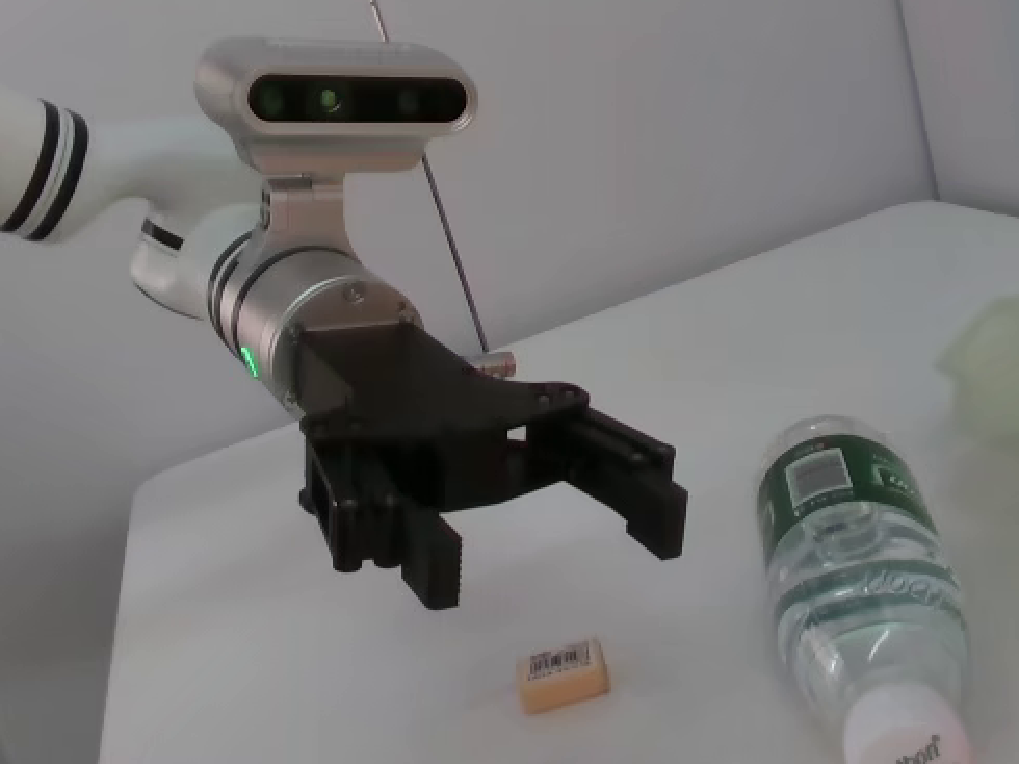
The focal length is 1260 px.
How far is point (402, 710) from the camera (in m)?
0.483
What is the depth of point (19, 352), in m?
0.811
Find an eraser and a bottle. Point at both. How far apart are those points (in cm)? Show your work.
Eraser: pixel (564, 673), depth ≈ 45.2 cm
Bottle: pixel (859, 575), depth ≈ 38.3 cm
Difference across the image ≈ 10.1 cm
Depth difference = 45.2 − 38.3 = 6.9 cm
Distance = √(difference across the image² + depth difference²) = √(10.1² + 6.9²) = 12.2 cm
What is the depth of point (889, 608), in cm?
37.1
